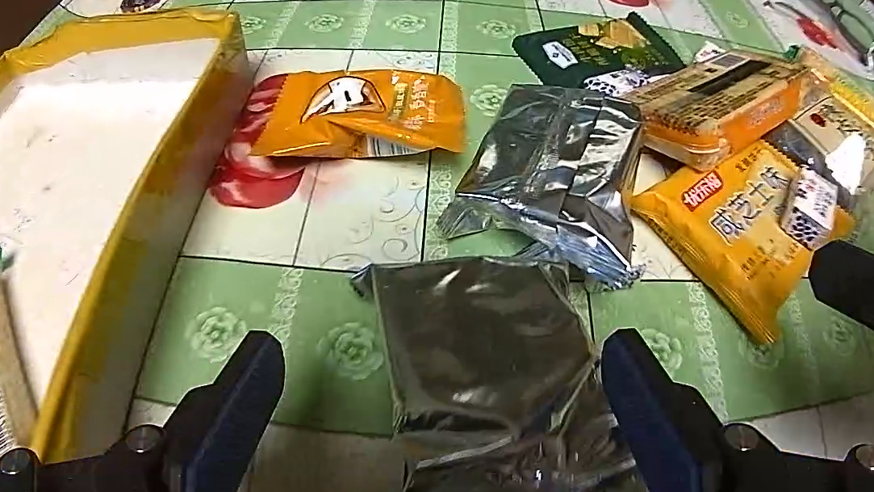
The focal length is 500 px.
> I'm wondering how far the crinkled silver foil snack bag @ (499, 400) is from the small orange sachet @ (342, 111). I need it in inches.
About 4.9 inches.
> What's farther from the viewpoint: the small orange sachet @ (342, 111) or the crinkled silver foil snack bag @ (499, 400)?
The small orange sachet.
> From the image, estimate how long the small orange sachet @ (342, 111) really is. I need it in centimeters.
About 8.5 centimeters.
